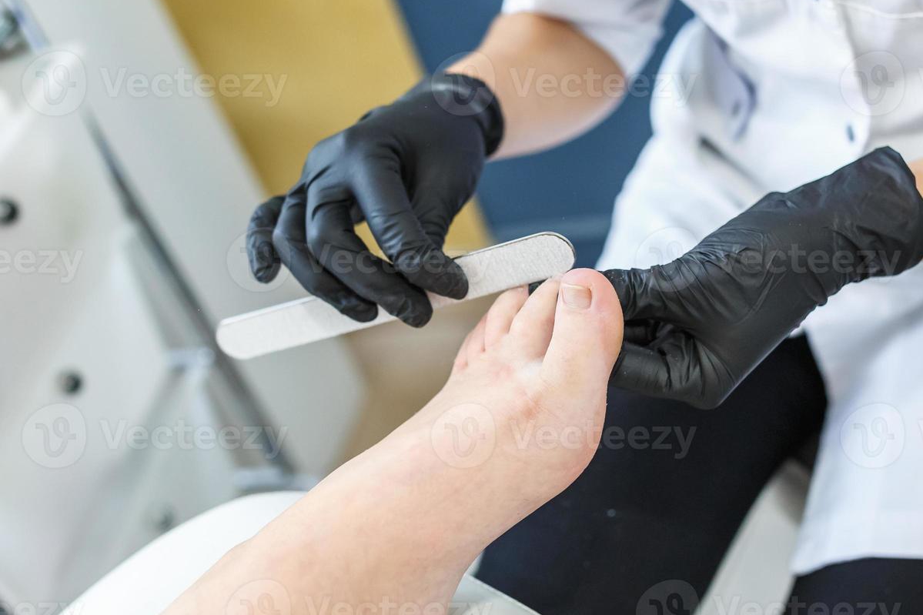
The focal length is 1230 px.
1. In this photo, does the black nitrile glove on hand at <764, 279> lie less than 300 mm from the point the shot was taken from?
No.
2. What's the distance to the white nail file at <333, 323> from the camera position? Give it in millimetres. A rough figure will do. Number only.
598
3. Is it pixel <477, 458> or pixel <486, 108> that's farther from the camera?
pixel <486, 108>
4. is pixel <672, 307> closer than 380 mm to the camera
No.
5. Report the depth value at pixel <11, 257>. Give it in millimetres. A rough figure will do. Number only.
781
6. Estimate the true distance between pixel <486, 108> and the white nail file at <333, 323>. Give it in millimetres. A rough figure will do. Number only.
171
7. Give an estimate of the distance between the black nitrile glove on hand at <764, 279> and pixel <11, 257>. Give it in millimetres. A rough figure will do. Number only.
488
